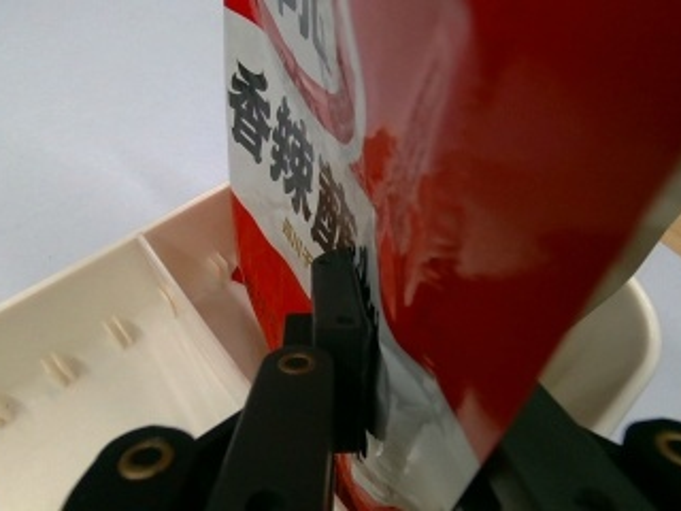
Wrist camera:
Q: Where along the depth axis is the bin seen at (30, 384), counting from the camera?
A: ~17.0 centimetres
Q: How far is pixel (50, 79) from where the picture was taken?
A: ~28.0 centimetres
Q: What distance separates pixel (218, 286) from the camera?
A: ~20.8 centimetres
